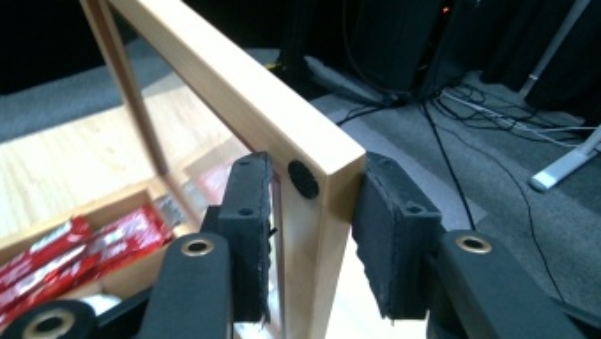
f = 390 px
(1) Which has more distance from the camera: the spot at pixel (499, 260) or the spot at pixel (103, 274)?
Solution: the spot at pixel (103, 274)
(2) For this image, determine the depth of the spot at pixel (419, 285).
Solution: 7.8 cm
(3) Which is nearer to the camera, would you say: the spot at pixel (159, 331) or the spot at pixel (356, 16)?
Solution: the spot at pixel (159, 331)
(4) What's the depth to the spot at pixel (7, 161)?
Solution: 44.2 cm
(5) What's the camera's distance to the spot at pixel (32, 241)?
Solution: 30.4 cm
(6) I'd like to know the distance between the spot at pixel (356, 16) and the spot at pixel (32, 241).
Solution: 148.9 cm
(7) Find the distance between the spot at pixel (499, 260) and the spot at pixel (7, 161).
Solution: 53.9 cm
